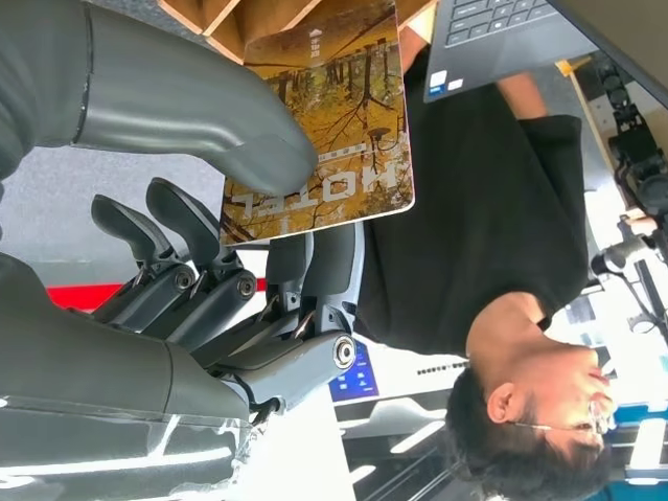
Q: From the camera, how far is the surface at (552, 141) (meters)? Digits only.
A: 0.779
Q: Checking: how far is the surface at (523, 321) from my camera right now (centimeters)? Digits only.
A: 63.9
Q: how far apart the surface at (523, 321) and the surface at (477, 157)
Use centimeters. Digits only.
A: 26.3
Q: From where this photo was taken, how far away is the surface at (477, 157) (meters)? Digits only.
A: 0.724
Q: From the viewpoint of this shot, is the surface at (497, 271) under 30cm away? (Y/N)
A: N
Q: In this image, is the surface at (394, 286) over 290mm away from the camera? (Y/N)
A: Y
